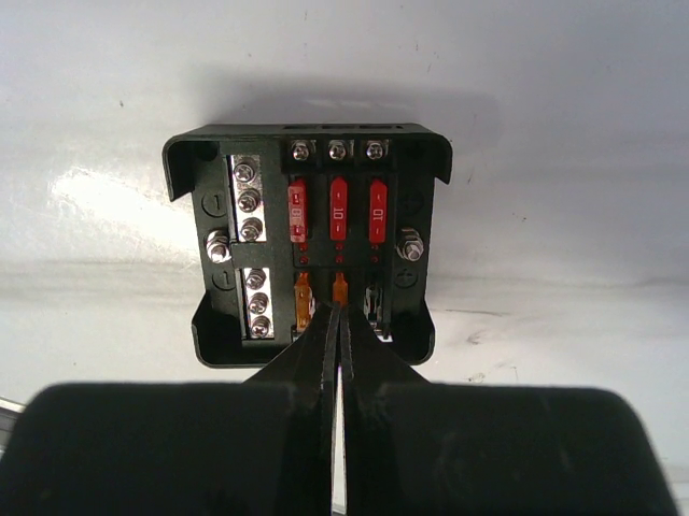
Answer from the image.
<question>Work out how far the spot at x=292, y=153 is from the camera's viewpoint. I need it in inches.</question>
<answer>The spot at x=292, y=153 sits about 5.2 inches away.</answer>
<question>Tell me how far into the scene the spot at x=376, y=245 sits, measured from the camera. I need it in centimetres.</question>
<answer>The camera is 14.1 centimetres from the spot at x=376, y=245.</answer>
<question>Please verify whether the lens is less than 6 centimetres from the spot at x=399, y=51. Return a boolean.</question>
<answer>false</answer>
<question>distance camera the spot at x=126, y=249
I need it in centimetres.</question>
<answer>The spot at x=126, y=249 sits about 17.1 centimetres away.</answer>
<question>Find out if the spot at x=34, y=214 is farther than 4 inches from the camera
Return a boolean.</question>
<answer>true</answer>
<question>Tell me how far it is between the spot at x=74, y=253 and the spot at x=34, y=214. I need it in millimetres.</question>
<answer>20 millimetres or so.</answer>
